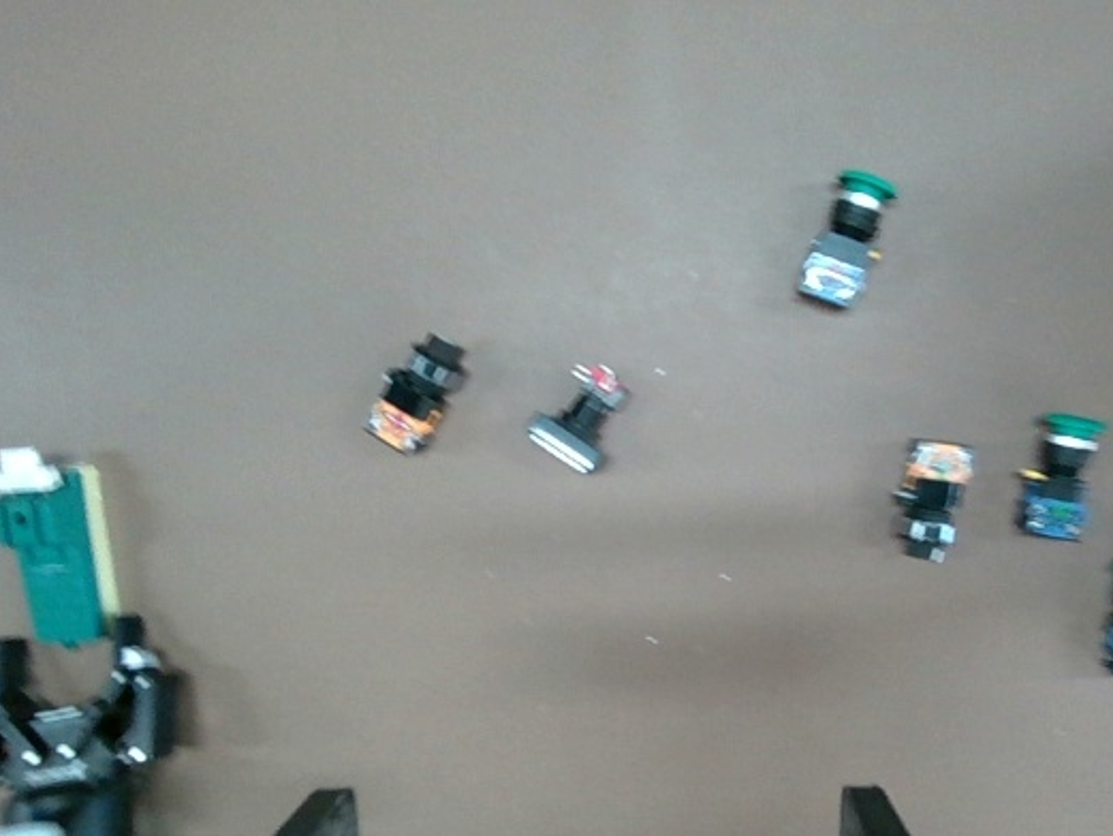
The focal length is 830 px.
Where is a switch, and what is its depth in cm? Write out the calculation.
Position in the image: (54, 561)
Edge pixels: (38, 449), (71, 646)
Size in the image = √((71 - 38)² + (646 - 449)²) = 200 px
Physical size ≈ 13.8 cm
Distance from the camera = focal length · physical size / size in the image = 830 · 13.8 / 200 = 57.3 cm
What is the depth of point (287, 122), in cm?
53.4
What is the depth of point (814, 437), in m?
0.547
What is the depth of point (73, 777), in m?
0.557
